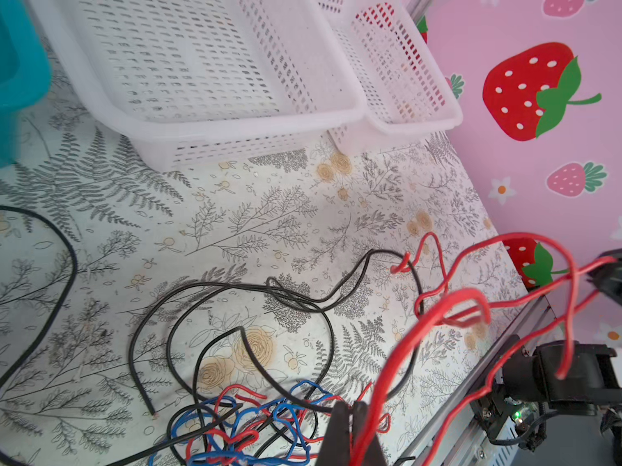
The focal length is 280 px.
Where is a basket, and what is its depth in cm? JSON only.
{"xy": [216, 79], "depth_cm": 34.7}
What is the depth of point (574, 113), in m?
0.546
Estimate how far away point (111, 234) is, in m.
0.243
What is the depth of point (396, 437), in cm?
33.0
